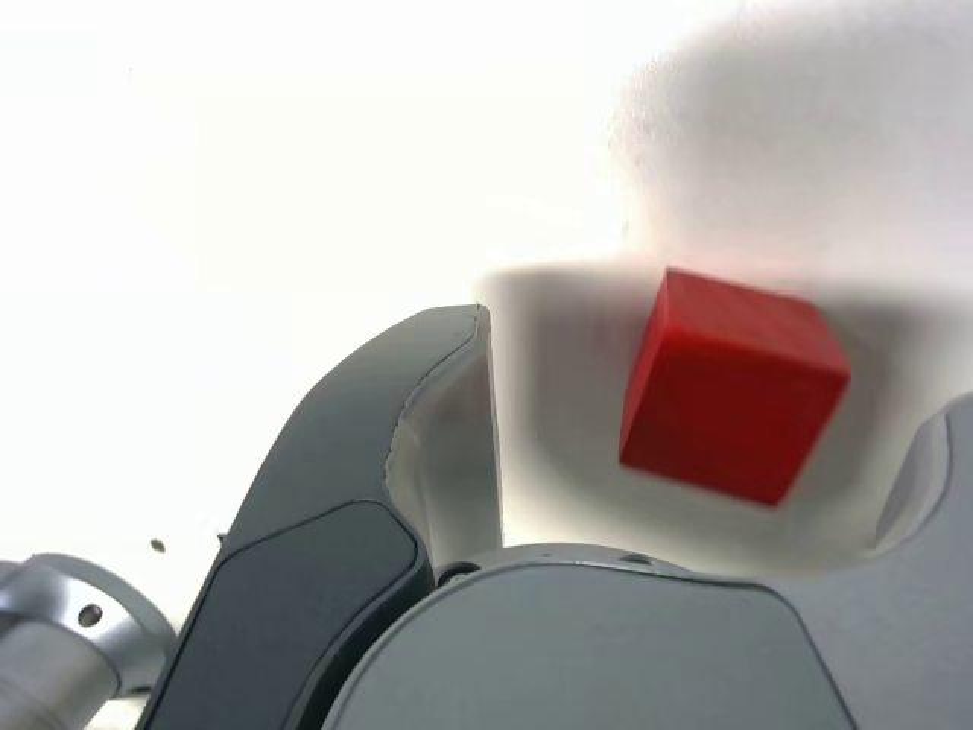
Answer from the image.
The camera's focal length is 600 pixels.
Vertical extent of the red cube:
1.5 inches
